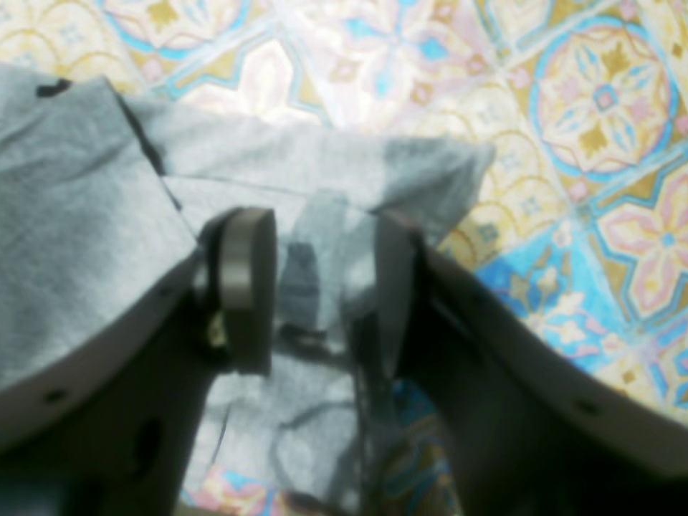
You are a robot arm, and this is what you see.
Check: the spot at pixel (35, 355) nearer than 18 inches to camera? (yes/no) yes
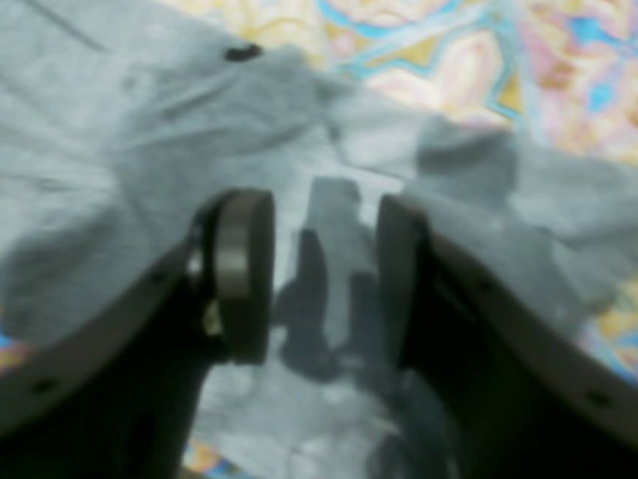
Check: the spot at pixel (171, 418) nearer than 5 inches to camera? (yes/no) yes
